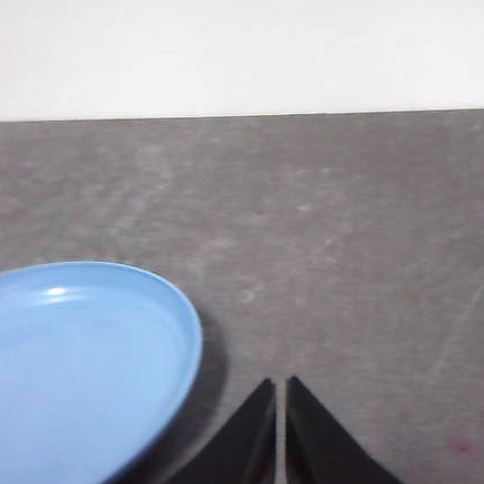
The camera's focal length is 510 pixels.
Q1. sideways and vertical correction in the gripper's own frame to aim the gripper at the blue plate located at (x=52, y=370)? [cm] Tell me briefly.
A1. Go 13.3 centimeters to the left and 9.2 centimeters down.

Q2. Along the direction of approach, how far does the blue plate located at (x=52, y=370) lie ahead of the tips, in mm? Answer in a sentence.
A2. Counting only the direction the gripper points, the blue plate located at (x=52, y=370) is ahead of the jaw tips by 157 millimeters.

